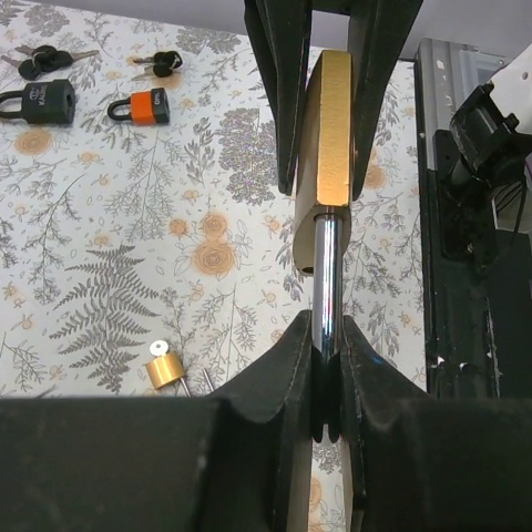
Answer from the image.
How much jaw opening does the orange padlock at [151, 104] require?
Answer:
4.0 cm
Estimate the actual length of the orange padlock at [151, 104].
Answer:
7.8 cm
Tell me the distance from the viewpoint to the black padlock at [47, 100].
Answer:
50.3 cm
